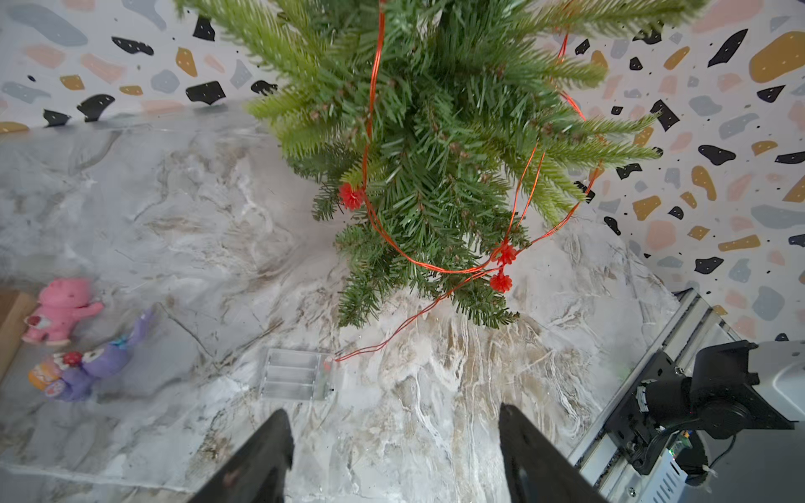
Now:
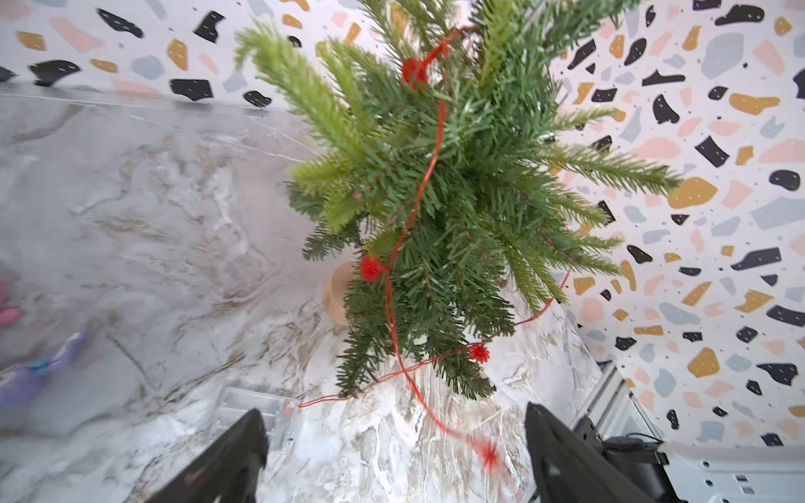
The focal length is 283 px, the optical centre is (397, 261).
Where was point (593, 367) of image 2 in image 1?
[667, 298]
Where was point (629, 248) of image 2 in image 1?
[701, 149]
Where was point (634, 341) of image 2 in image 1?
[720, 260]
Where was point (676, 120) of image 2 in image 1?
out of view
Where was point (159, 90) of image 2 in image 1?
[179, 102]
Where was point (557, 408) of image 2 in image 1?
[620, 346]
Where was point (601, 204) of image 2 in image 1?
[658, 105]
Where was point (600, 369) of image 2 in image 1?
[677, 299]
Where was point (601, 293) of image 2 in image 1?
[670, 212]
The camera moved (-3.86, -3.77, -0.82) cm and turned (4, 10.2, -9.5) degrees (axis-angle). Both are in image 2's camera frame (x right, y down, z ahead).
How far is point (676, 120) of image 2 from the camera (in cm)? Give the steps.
Same point in image 1: out of view, so can't triangulate
Estimated depth: about 54.2 cm
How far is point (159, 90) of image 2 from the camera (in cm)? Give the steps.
Same point in image 1: (179, 102)
Lens distortion: small, but non-square pixels can throw off triangulation
Estimated depth: about 44.0 cm
